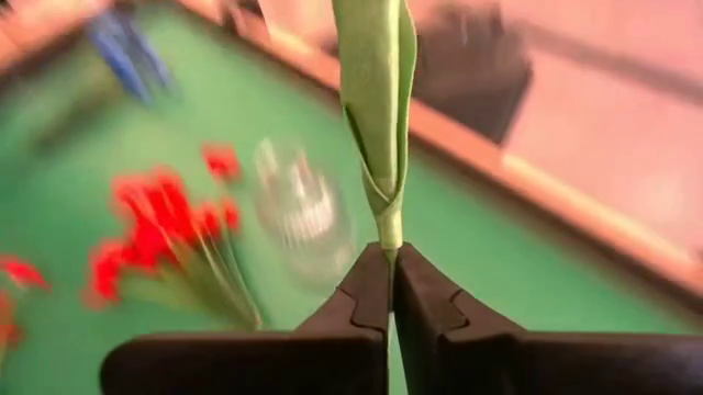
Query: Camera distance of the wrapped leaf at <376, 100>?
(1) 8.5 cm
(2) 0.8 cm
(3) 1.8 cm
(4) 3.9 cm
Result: 1
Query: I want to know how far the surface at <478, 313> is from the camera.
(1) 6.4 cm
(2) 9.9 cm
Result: 1
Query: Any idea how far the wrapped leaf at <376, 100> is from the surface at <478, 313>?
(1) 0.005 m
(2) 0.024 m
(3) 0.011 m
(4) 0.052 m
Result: 4
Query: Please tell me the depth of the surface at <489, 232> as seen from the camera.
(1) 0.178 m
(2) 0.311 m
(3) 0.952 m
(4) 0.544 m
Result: 2
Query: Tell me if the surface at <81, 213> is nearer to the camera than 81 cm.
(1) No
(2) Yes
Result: 2
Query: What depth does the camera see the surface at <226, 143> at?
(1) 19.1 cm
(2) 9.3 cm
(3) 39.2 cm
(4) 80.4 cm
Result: 3
